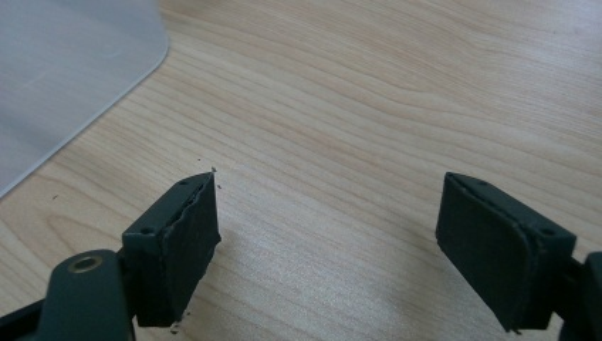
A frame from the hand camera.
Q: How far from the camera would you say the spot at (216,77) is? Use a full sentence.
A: Along the camera's viewing axis, the spot at (216,77) is 152 mm out.
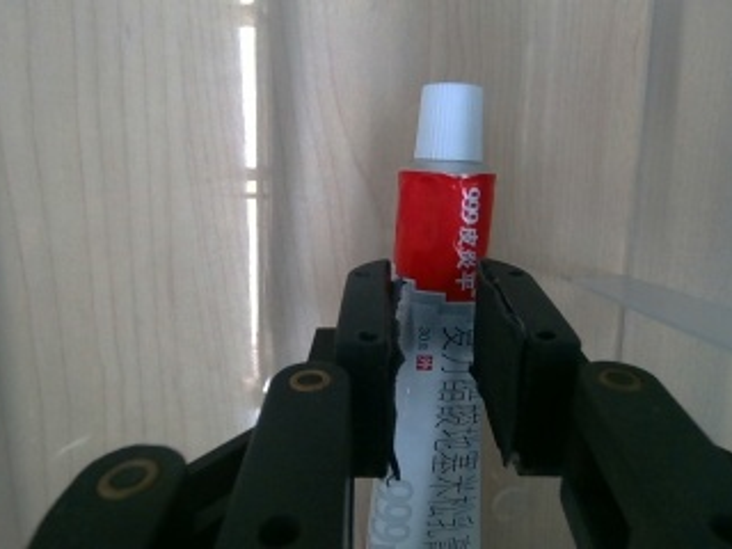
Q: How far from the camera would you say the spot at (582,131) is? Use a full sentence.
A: Along the camera's viewing axis, the spot at (582,131) is 139 mm out.
